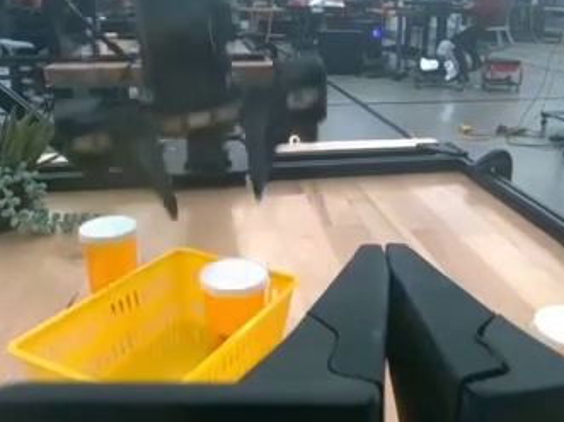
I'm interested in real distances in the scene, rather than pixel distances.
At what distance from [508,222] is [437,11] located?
14.863 feet

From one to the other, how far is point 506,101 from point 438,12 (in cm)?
97.6

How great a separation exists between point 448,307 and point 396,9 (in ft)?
16.458

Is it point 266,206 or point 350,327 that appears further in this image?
point 266,206

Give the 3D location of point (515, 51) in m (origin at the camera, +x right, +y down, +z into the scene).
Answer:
(2.062, -1.404, 4.661)

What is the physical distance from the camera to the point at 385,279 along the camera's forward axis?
8.7cm

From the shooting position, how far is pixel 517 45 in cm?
464.9

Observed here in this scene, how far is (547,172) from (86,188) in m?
3.603

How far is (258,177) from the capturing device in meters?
0.386

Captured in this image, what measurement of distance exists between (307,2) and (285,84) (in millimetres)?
4611

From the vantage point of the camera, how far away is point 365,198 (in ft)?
2.317

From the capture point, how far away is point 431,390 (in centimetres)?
6.8

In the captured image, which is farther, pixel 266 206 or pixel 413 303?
pixel 266 206

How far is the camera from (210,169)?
748 millimetres

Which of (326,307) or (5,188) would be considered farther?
(5,188)

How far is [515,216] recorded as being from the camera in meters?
0.652

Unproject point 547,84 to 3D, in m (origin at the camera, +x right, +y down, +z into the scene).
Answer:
(2.323, -1.107, 4.597)

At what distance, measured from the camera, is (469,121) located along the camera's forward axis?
4.200 m

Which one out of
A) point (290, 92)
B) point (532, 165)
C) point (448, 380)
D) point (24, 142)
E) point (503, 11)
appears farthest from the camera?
point (503, 11)

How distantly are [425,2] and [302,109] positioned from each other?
474.1cm

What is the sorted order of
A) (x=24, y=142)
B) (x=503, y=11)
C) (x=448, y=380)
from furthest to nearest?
(x=503, y=11) > (x=24, y=142) > (x=448, y=380)

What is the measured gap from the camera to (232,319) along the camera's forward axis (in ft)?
1.286

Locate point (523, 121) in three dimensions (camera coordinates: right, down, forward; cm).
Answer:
(194.8, -71.8, 426.7)
